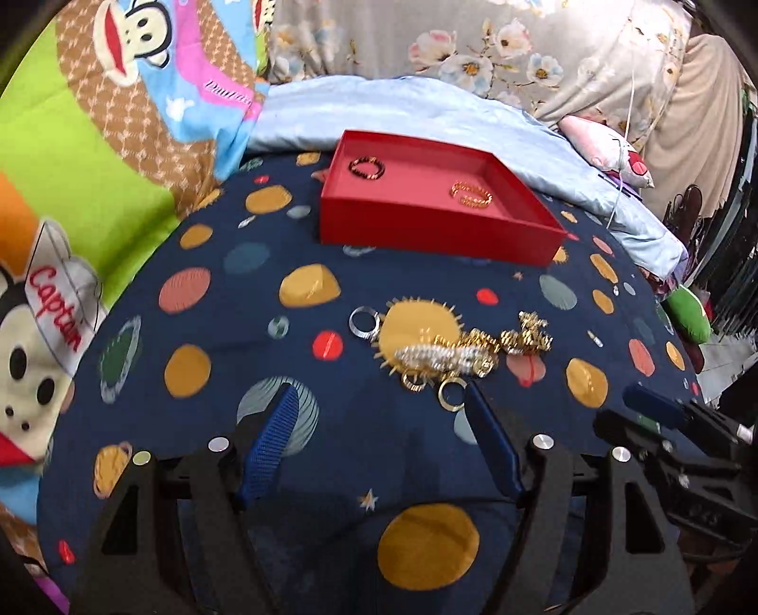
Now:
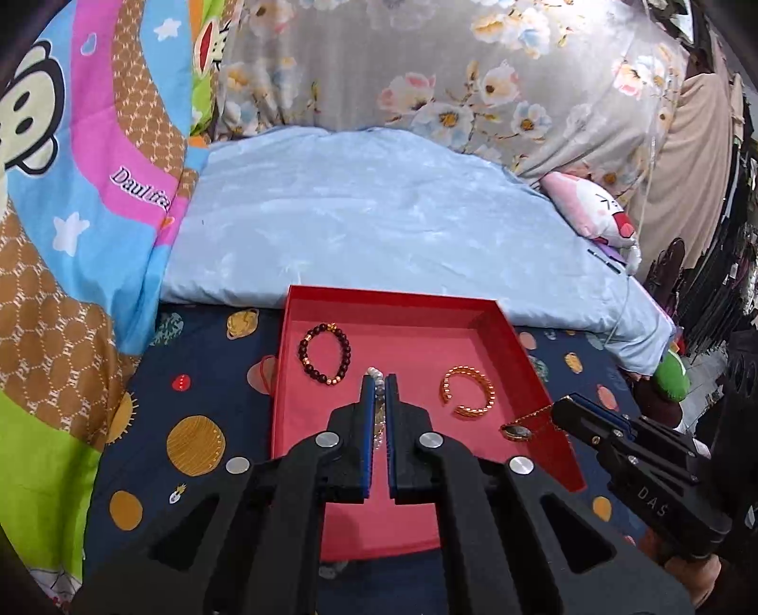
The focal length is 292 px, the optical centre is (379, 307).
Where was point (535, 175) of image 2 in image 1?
[553, 119]
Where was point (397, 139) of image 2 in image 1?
[427, 85]
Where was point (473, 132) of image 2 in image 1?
[493, 80]
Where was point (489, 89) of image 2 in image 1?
[504, 43]
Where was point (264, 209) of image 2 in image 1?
[321, 109]
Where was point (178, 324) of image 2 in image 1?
[258, 162]
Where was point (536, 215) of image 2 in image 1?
[550, 145]
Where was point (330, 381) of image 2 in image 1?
[370, 177]
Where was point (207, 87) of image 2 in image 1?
[262, 42]
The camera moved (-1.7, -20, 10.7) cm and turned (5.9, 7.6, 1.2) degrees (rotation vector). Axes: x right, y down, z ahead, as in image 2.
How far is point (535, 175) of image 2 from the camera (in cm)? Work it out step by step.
Match in image 1: (553, 119)
Lens distortion: too large to triangulate
Depth by eye: about 95.4 cm
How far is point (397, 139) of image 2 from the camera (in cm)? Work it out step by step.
Match in image 1: (427, 85)
Lens distortion: too large to triangulate
Depth by eye: about 86.3 cm
